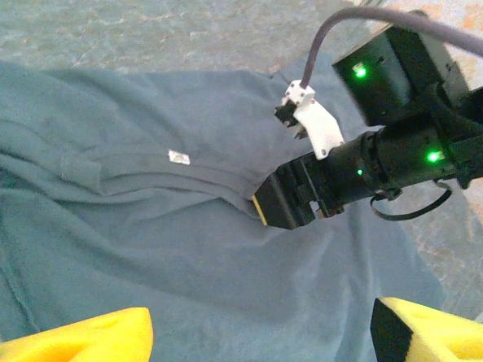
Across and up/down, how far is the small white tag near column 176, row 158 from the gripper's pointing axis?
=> Left by 100 millimeters; down by 51 millimeters
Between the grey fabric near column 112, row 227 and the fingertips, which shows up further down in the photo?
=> The fingertips
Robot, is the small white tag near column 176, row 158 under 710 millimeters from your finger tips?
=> Yep
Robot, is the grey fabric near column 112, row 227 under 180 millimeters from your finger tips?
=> Nope
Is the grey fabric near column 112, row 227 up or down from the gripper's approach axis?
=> Down
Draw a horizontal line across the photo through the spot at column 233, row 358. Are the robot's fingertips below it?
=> Nope
